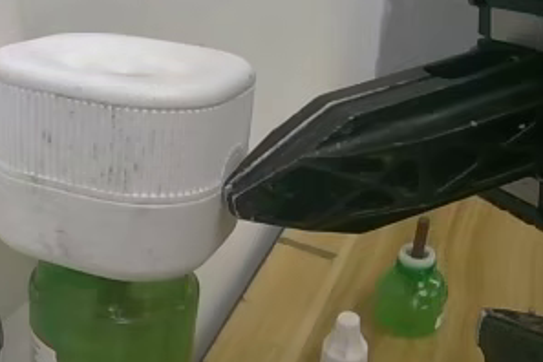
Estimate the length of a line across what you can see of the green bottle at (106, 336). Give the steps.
Real span ~ 4.1 cm
Endpoints: (31, 331), (192, 343)
Apparent span = sqrt((192 - 31)**2 + (343 - 331)**2) = 161 px
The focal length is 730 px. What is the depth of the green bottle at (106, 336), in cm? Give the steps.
Distance = focal length * real span / apparent span = 730 * 4.1 / 161 = 18.6 cm
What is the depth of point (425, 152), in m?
0.15
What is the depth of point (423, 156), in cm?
14.7
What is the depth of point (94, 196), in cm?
14.9
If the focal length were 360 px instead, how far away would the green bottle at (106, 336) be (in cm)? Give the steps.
Distance = focal length * real span / apparent span = 360 * 4.1 / 161 = 9.2 cm
